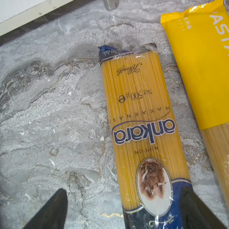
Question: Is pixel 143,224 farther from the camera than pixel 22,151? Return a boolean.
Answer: false

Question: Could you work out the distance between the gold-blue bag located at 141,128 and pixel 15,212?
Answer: about 209 mm

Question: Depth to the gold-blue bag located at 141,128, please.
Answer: about 191 mm

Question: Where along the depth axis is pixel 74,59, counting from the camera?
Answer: about 258 mm

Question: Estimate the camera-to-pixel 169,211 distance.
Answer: about 169 mm

